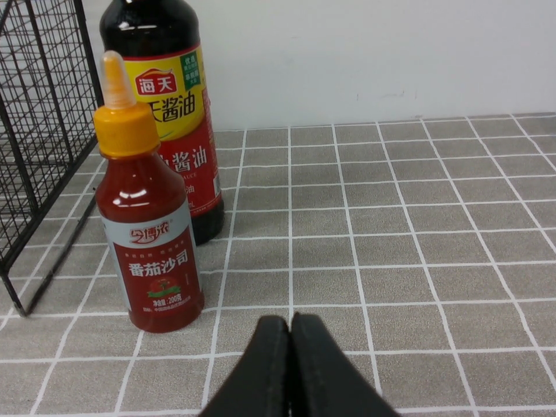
Range to the red sauce bottle at (141, 193)? Roughly is fine. Use a full sentence. -> Measured from the camera, the red sauce bottle at (141, 193) is 29 cm away.
How long is the red sauce bottle at (141, 193) in reality? Roughly is fine. Use a full sentence. -> The longest side of the red sauce bottle at (141, 193) is approximately 17 cm.
need width of the red sauce bottle at (141, 193)
Roughly is fine. Use a full sentence. -> The true width of the red sauce bottle at (141, 193) is 5 cm.
